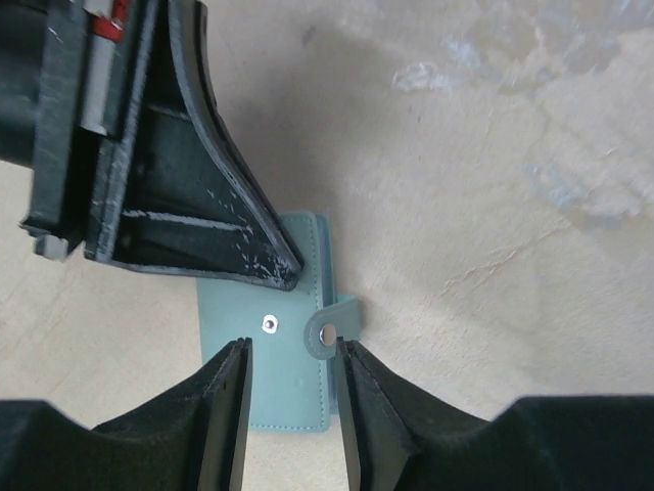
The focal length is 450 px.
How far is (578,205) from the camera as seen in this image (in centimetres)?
19.4

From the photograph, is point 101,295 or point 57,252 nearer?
point 57,252

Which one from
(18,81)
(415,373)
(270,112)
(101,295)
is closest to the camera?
(18,81)

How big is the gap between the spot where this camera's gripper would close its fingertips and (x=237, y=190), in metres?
0.067

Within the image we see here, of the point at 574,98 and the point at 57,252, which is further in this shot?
the point at 574,98

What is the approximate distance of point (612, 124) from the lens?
0.189 meters

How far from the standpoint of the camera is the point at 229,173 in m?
0.162

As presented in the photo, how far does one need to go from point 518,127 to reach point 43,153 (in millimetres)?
187

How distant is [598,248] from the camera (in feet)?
0.629

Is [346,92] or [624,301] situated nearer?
[624,301]

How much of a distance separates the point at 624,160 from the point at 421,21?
0.352 ft

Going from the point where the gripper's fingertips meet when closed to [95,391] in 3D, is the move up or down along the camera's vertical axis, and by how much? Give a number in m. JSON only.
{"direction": "down", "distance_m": 0.060}

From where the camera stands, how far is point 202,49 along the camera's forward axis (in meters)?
0.161

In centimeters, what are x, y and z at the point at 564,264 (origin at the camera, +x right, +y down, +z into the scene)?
(10.2, 0.8, 19.6)

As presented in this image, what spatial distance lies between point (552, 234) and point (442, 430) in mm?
153

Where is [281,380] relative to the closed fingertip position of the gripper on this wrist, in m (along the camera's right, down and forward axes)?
(-0.010, 0.026, 0.062)

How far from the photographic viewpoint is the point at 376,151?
22.1cm

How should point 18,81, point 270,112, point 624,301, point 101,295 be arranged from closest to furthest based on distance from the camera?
point 18,81, point 624,301, point 270,112, point 101,295

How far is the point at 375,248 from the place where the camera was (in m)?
0.222

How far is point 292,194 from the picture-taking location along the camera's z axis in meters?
0.235

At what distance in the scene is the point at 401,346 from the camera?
0.219 m

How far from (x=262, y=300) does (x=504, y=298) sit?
0.366ft

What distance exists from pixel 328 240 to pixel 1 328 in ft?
0.886

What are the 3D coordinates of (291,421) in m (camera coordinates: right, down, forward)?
(-0.017, 0.083, 0.206)

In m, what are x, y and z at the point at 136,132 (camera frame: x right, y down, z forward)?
(-0.064, -0.038, 0.144)

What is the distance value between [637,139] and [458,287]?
0.093 metres

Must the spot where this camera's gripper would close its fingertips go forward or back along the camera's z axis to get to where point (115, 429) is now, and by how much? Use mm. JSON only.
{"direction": "back", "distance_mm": 76}
